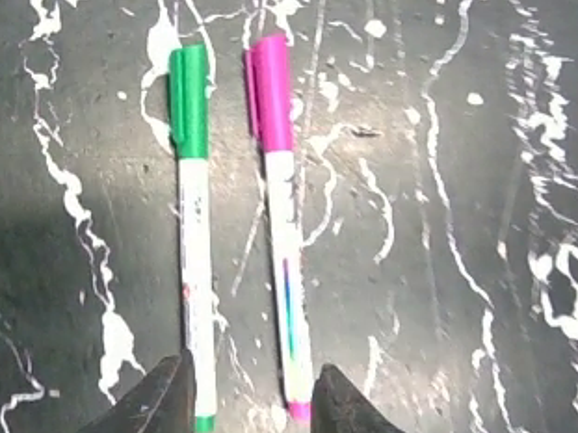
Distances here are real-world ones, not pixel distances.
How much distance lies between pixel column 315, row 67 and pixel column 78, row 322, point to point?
Pixel column 315, row 67 and pixel column 78, row 322 sit about 5.1in from each other.

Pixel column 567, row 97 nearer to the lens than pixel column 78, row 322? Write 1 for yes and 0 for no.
0

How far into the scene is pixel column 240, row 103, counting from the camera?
Looking through the camera, pixel column 240, row 103 is about 10.8in away.

